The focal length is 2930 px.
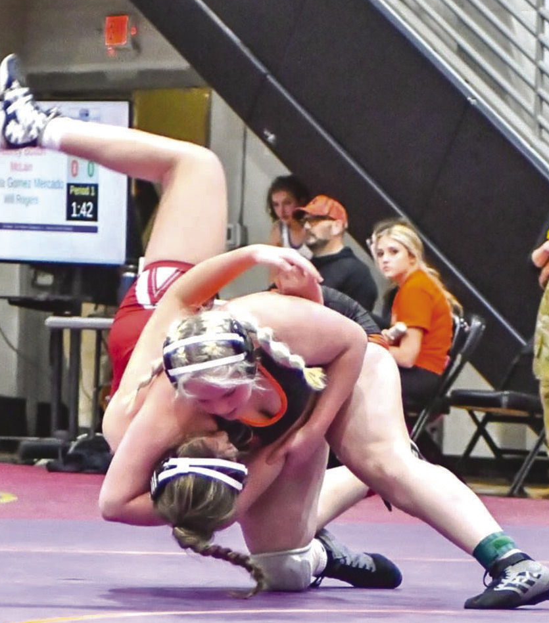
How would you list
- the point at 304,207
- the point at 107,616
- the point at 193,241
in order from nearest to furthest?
the point at 107,616 < the point at 193,241 < the point at 304,207

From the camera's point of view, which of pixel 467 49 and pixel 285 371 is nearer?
pixel 285 371

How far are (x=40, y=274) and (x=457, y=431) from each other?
375cm

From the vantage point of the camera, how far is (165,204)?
7.91m

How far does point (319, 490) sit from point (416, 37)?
7.38 meters

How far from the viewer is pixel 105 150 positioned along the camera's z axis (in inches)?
311

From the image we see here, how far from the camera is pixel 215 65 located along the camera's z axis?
15.2m

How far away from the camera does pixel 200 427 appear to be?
20.0 feet

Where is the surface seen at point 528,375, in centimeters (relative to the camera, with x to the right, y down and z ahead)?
(125, 32, 1440)

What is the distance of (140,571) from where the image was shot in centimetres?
761

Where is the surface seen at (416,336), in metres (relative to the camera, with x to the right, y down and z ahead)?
(0.61, 0.11, 12.68)

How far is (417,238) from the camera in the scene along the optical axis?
12.9 metres

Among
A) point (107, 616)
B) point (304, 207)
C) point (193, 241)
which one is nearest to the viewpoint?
point (107, 616)

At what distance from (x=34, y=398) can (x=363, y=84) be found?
5.56 m

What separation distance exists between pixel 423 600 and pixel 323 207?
21.2ft

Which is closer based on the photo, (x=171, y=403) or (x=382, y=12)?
(x=171, y=403)

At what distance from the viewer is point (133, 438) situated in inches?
243

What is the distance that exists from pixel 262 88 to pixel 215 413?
9.05 m

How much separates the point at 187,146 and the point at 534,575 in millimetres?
2172

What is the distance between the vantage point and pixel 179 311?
262 inches

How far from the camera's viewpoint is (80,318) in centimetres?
1398

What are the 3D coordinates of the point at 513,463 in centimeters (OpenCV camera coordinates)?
(130, 83, 1587)
